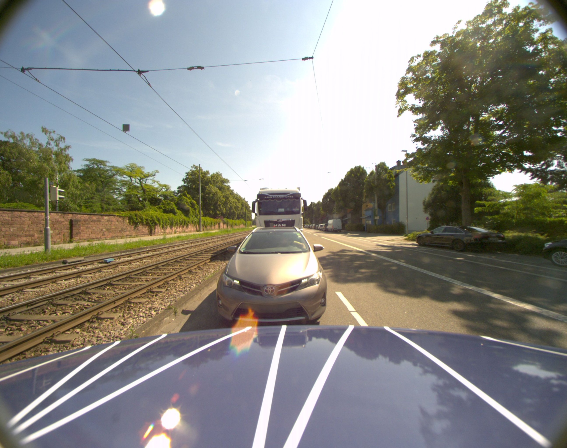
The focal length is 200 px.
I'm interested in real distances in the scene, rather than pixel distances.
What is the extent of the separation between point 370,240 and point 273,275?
1931 centimetres

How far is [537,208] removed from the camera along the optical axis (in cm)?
1449

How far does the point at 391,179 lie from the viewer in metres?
29.5

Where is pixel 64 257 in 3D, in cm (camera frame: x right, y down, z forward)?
(-901, 128, 814)

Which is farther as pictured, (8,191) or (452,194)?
(8,191)

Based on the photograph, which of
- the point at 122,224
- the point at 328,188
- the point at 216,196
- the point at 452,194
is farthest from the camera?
the point at 328,188

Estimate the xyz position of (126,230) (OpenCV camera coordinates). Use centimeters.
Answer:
(-1438, 39, 1813)

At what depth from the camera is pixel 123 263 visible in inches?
345

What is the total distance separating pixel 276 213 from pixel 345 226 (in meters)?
37.7

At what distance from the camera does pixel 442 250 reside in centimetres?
1240

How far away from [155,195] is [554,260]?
4762 cm

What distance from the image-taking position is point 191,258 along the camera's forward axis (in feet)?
32.8

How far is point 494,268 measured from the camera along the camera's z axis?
7.27 metres

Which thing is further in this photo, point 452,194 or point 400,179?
point 400,179

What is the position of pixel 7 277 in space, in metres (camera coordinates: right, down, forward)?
(-8.53, 1.58, 6.13)

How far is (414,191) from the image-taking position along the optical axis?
30843 mm

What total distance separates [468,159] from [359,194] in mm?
26283

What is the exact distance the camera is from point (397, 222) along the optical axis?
30.6 metres

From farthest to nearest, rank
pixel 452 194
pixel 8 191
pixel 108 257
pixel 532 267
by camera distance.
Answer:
1. pixel 8 191
2. pixel 452 194
3. pixel 108 257
4. pixel 532 267

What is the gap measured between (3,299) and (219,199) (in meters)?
46.1

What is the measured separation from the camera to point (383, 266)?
755cm

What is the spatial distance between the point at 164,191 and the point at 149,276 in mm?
44191

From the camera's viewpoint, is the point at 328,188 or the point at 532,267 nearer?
the point at 532,267
